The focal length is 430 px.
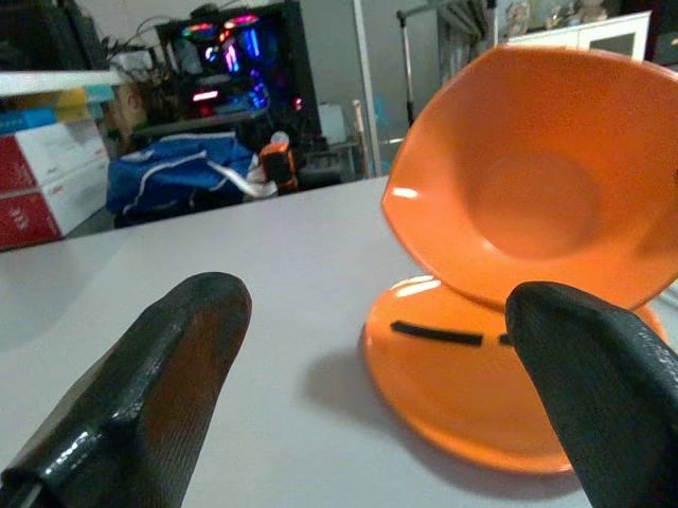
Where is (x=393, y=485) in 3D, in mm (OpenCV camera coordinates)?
(30, 134, 248)

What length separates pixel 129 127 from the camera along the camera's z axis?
3.875ft

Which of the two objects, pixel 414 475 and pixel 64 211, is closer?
pixel 414 475

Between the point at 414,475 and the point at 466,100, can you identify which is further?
the point at 466,100

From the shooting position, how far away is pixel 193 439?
0.247 feet

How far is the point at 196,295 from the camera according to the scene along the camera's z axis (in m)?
0.083

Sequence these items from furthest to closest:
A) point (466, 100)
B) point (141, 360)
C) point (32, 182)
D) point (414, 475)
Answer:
point (32, 182)
point (466, 100)
point (414, 475)
point (141, 360)

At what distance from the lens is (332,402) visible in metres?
0.314

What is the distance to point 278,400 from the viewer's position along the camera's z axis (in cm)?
32.6

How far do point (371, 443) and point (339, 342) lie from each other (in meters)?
0.112

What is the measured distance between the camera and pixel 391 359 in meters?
0.341

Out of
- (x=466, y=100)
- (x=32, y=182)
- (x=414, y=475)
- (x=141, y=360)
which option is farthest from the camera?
(x=32, y=182)

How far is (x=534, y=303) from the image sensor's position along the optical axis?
0.092m

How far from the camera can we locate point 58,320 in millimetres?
515

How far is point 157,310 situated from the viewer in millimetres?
77

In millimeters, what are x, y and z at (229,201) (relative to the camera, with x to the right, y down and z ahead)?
(-242, -113, 931)

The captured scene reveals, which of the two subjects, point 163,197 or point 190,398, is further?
point 163,197

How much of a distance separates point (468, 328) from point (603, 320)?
11.91 inches

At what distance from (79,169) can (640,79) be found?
103.0 centimetres

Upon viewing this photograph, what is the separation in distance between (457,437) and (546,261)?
12.8 cm

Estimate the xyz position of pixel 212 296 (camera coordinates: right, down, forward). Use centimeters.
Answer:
(-2.6, 0.8, 8.5)

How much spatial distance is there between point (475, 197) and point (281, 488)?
23.9 cm

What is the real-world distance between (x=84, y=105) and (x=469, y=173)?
3.041 feet
